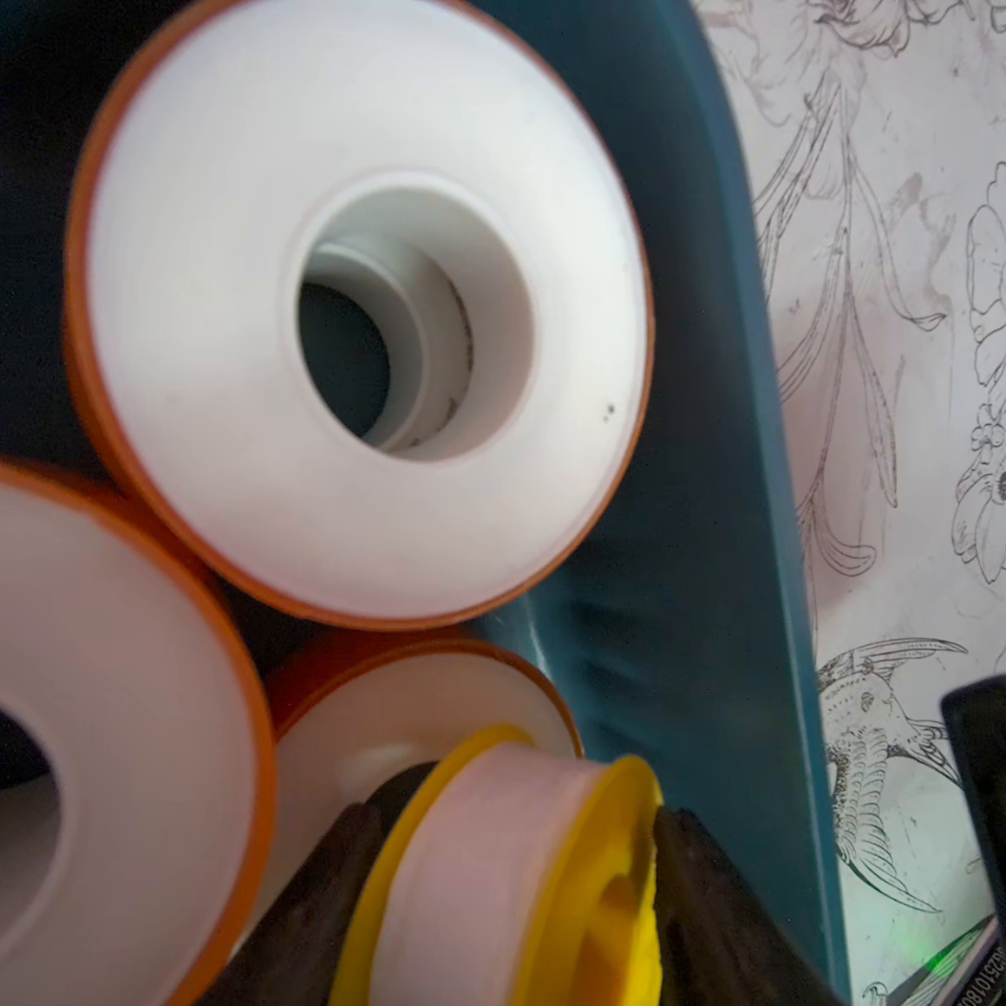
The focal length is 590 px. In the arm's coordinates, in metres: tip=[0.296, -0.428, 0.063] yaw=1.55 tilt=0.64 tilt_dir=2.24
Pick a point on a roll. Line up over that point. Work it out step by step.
Roll: pixel (362, 149)
Spot straight below the gripper: (524, 840)
Gap right in the image ~ -0.026 m
Gap up in the image ~ 0.091 m
Image right, in the arm's axes = (cos(yaw), sin(yaw)) = (cos(1.55), sin(1.55)) = (0.021, 1.000)
Image up, in the arm's axes = (-sin(yaw), cos(yaw)) = (-1.000, 0.021)
Move = gap right * image right + gap up * image up = -0.026 * (0.021, 1.000) + 0.091 * (-1.000, 0.021) = (-0.092, -0.024) m
Target = tip + move = (0.296, -0.428) + (-0.092, -0.024) = (0.204, -0.452) m
Distance to move = sqrt((-0.092)**2 + (-0.024)**2) = 0.095 m
Lined up already (within 0.02 m)? 0.095 >= 0.02, so no
